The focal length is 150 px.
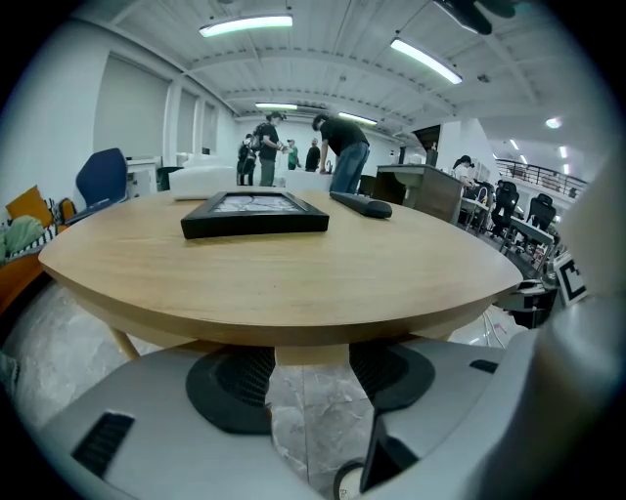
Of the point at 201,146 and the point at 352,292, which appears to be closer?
the point at 352,292

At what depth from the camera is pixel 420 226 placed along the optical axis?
0.216m

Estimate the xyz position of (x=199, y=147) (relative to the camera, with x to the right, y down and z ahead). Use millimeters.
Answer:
(-2902, -2683, 2794)

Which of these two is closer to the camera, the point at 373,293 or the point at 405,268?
the point at 373,293

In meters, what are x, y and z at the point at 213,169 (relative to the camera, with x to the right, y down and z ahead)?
(-0.158, -0.133, 0.195)

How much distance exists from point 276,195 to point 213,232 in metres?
0.144

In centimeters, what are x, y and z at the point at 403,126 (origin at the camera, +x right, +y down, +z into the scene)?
(287.1, -390.5, 332.3)

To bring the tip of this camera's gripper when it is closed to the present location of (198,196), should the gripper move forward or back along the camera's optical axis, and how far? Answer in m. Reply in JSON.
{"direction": "forward", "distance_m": 0.092}

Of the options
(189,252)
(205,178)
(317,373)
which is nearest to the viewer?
(189,252)

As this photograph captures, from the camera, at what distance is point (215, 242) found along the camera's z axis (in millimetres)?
88

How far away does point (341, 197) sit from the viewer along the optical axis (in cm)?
28.1

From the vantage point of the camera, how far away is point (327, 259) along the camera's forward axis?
86 mm

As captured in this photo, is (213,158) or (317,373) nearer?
(213,158)

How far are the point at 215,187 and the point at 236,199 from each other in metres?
0.079

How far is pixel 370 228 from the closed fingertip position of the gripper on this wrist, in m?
0.107

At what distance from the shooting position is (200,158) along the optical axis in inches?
7.88

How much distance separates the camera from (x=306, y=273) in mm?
71

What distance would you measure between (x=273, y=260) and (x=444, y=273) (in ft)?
0.388

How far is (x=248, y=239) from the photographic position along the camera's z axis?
0.317ft

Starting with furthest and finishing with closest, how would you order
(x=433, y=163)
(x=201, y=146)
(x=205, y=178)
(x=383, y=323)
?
(x=201, y=146) → (x=433, y=163) → (x=205, y=178) → (x=383, y=323)

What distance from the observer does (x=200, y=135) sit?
2651mm

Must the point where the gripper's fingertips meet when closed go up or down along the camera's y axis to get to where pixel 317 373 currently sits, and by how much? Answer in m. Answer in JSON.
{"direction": "down", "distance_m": 0.314}

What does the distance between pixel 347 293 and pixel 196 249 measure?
9.0cm

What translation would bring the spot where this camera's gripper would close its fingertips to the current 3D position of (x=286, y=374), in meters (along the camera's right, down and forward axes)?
(-0.081, 0.308, 0.244)

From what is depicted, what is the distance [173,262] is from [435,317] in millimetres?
139

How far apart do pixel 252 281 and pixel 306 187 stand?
6.567ft

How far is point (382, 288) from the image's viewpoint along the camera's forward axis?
0.067 m
